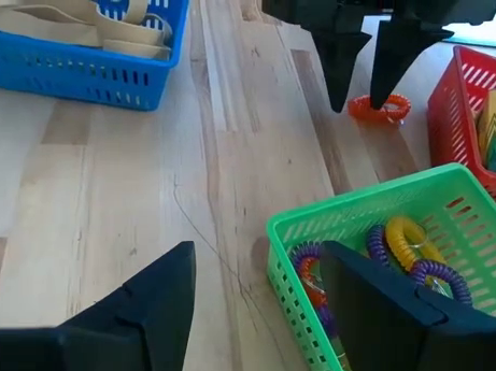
### Report fingertip-to-blue basket @ (20,63) range.
About 221mm

### In the left-right direction, how far is the green basket @ (438,195) from the fingers?
Right: 131mm

### What's the camera depth reading for the green basket @ (438,195)?
About 238mm

